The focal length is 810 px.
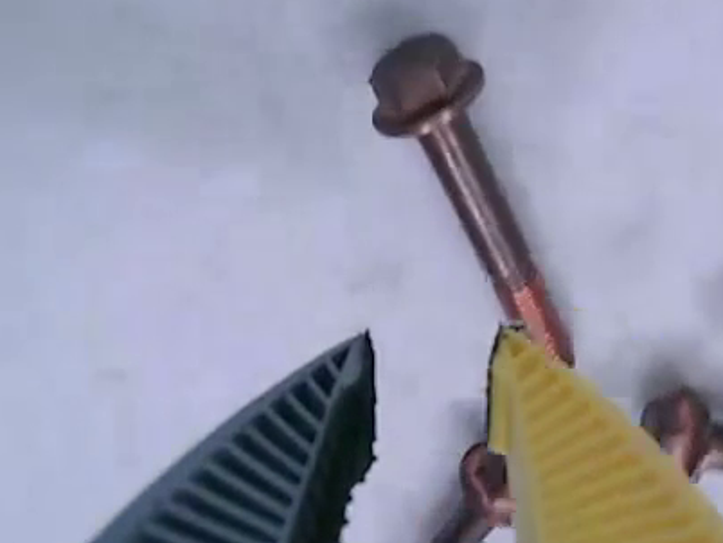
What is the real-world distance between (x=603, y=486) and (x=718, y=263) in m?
0.08

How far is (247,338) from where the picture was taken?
0.625 feet

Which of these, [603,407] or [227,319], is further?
[227,319]

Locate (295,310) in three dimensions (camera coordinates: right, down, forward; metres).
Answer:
(-0.015, 0.009, 0.184)

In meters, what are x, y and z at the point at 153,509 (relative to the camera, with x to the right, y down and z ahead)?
(-0.023, 0.026, 0.095)

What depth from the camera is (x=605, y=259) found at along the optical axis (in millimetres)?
162

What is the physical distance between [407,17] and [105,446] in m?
0.14

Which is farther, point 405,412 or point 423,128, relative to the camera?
point 405,412

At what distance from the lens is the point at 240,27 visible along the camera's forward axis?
0.15m

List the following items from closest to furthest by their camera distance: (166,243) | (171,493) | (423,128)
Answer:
(171,493), (423,128), (166,243)

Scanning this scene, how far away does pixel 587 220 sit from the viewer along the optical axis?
0.16 metres

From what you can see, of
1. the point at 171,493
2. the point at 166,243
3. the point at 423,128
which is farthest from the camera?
the point at 166,243

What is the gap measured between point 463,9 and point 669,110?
42mm

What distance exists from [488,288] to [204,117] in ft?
0.22

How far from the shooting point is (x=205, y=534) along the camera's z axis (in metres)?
0.09

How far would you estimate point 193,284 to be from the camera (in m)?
0.19

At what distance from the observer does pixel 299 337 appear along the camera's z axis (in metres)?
0.19

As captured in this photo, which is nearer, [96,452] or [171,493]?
[171,493]

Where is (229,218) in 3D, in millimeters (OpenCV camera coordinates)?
(-28, -11, 175)

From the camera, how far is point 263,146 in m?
0.16

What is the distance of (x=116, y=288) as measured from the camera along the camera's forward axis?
0.625ft

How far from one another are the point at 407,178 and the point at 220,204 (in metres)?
0.04

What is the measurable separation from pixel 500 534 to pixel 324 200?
0.10 metres
